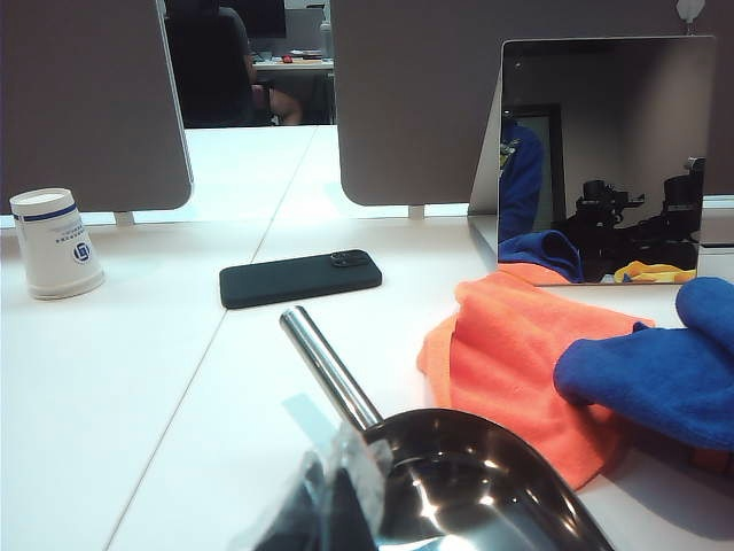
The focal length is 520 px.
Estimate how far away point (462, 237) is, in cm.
65.0
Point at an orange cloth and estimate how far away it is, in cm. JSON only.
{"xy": [487, 361], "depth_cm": 37.8}
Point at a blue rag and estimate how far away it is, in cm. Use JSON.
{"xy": [548, 249], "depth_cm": 52.4}
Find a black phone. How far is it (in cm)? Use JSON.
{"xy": [342, 270], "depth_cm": 54.9}
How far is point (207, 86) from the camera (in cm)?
243.2
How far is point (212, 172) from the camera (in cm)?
97.6
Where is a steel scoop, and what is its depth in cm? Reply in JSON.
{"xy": [470, 487], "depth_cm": 25.4}
